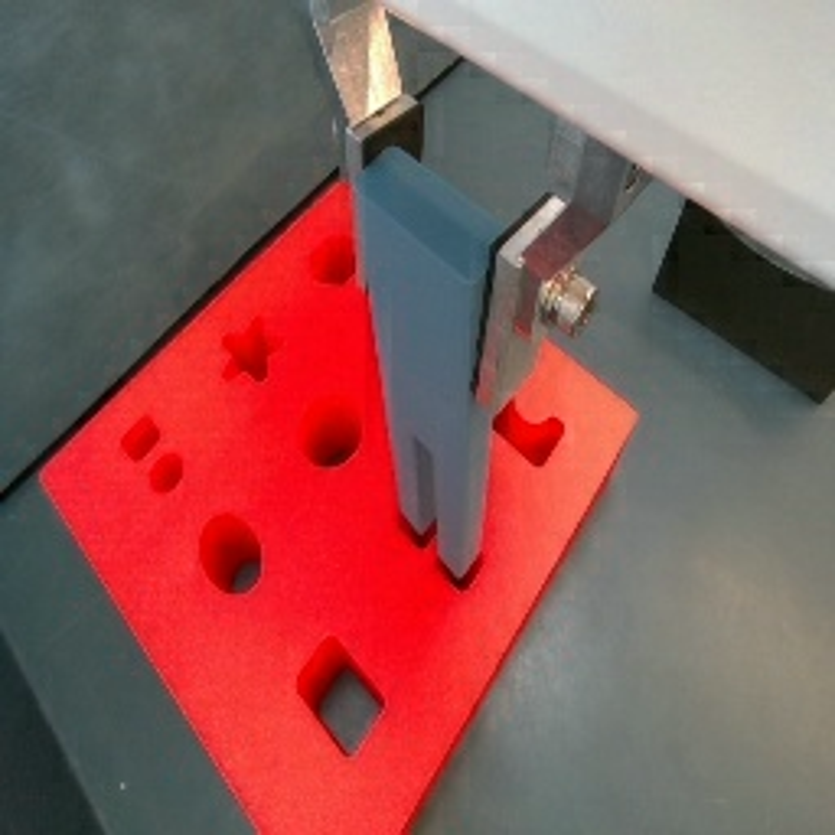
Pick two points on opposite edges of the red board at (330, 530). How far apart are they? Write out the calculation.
True size ≈ 23.2 cm
Edges: (134, 380), (502, 662)
Size in the image = √((502 - 134)² + (662 - 380)²) = 464 px
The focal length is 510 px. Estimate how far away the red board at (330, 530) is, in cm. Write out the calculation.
Distance = focal length × true size / size in the image = 510 × 23.2 / 464 = 25.5 cm
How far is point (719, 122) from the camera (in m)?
0.062
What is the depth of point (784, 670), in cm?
26.3
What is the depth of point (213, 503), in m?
0.261
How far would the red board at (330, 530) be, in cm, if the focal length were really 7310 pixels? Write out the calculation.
Distance = focal length × true size / size in the image = 7310 × 23.2 / 464 = 365.5 cm
